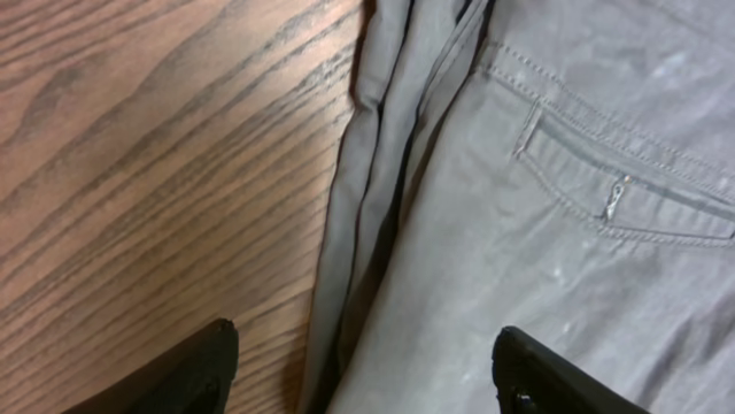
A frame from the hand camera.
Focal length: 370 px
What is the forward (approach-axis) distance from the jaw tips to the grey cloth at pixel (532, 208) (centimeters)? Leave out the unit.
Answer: 9.1
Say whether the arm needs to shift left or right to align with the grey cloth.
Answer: right
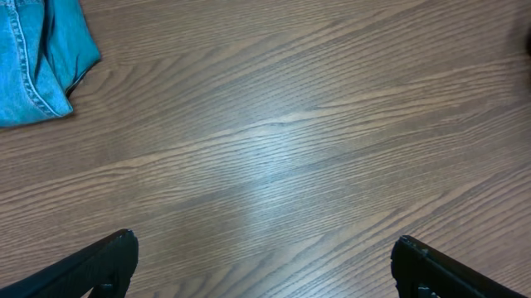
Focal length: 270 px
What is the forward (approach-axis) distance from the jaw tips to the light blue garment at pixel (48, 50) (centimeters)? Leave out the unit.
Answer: 27.6
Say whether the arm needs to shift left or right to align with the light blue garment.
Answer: left
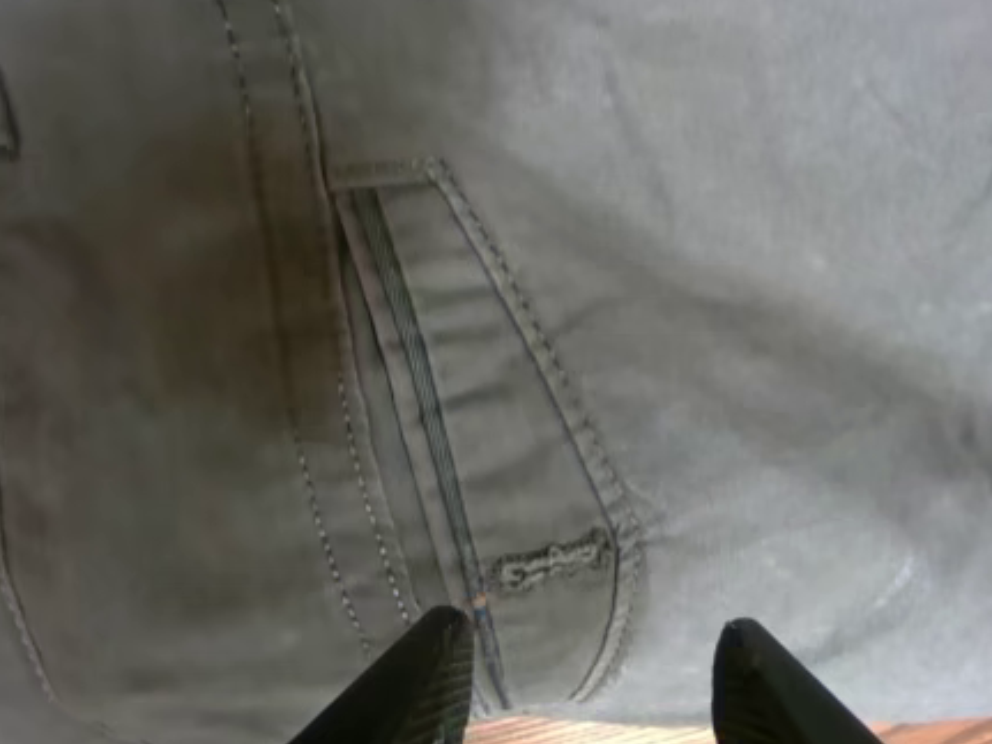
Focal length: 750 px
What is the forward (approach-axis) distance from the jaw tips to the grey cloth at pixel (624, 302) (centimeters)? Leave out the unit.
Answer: 9.0
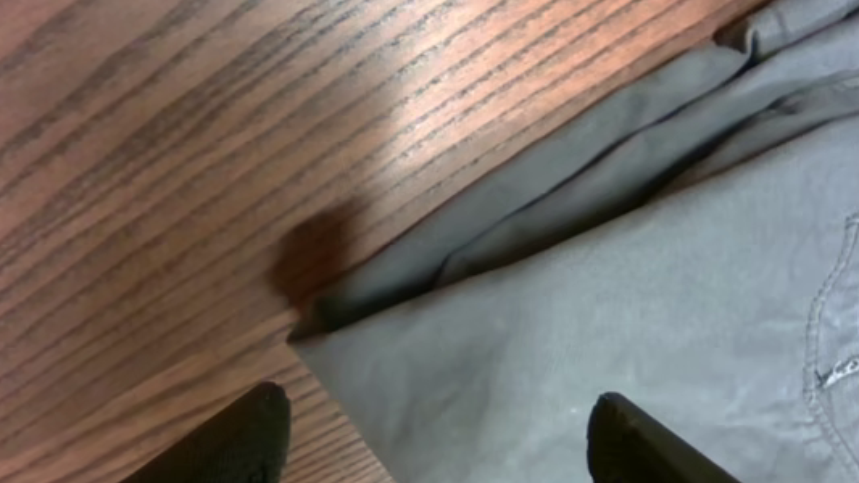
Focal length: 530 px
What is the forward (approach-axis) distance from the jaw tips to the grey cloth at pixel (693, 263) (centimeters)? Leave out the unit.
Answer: 9.4
